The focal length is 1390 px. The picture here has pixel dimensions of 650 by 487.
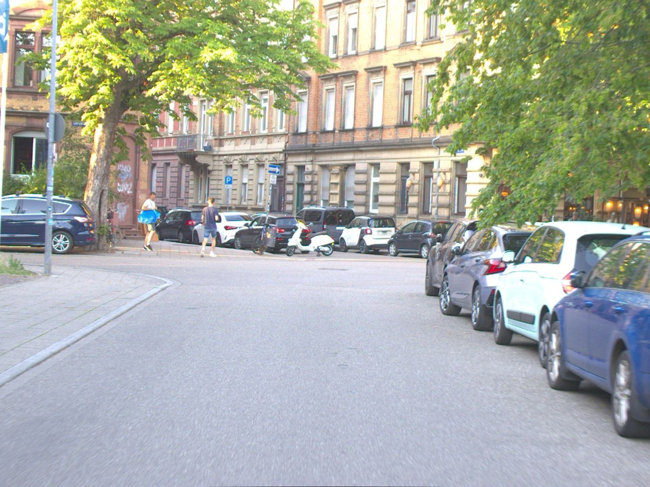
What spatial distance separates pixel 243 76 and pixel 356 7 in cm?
2627

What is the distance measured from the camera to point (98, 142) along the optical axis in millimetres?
51801

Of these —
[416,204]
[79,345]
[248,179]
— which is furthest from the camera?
[248,179]

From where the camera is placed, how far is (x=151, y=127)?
1734 inches

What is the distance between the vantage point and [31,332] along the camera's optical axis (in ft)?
54.1

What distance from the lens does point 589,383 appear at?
40.4 feet

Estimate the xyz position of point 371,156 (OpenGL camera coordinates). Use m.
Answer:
(2.13, 4.01, -64.18)

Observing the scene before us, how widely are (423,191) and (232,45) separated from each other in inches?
846

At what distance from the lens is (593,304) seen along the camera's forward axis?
1156 centimetres

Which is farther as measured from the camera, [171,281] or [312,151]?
[312,151]

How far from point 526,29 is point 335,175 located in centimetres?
4875

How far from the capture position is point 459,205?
5684 cm

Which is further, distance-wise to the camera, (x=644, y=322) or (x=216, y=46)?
(x=216, y=46)

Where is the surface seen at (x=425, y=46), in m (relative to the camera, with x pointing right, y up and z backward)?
(4.33, 8.42, -59.86)

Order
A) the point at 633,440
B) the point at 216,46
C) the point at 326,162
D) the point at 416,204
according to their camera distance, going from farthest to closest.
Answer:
the point at 326,162
the point at 416,204
the point at 216,46
the point at 633,440

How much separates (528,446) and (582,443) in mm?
560

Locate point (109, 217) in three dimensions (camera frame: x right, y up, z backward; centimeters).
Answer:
(-651, 79, -4201)

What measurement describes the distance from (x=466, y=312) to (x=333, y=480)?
13.2 meters

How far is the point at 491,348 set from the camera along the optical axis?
54.6 ft

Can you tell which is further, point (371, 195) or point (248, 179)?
point (248, 179)

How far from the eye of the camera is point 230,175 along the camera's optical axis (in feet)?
260

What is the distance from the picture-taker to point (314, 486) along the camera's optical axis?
795 centimetres

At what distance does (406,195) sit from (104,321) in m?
43.5
